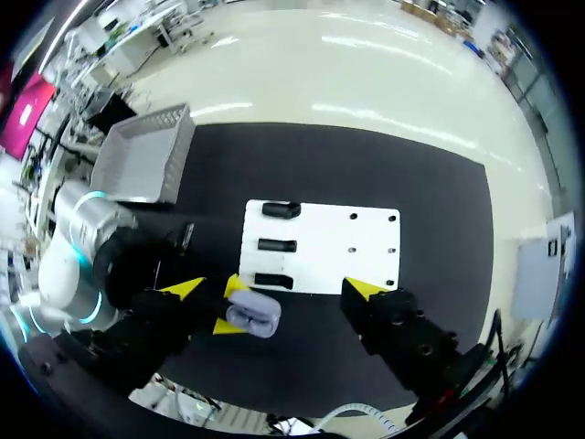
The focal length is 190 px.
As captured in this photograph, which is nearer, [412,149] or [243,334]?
[243,334]

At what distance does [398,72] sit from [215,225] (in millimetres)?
2192

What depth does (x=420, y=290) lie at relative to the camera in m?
0.291

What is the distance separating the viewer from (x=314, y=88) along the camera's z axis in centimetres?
133.8

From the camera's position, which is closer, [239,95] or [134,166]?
[134,166]

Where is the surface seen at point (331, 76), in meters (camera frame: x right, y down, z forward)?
(0.440, -1.214, 1.355)

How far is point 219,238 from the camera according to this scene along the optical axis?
1.168 feet

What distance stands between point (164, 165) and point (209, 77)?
188.3 cm

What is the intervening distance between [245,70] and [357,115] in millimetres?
1180

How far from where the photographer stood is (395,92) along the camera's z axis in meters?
1.238

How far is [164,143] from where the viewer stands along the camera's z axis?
1.421 feet

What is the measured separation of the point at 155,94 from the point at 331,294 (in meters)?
2.596

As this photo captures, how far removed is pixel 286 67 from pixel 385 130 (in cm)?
109.2

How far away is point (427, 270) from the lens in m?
0.298

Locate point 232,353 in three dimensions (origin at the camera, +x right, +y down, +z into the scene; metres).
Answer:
(-0.097, 0.278, 0.302)

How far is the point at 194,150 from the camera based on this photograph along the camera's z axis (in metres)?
0.411

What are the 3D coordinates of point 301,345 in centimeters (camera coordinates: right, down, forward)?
(3.6, 24.4, 29.7)

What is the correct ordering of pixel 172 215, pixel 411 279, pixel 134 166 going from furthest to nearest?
pixel 134 166, pixel 172 215, pixel 411 279

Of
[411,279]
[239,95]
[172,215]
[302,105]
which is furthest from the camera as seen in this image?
[239,95]

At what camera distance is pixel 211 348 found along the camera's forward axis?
0.308 meters

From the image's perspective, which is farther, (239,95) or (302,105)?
(239,95)

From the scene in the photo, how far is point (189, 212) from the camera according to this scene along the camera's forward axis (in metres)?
0.375

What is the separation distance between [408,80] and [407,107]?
472 millimetres
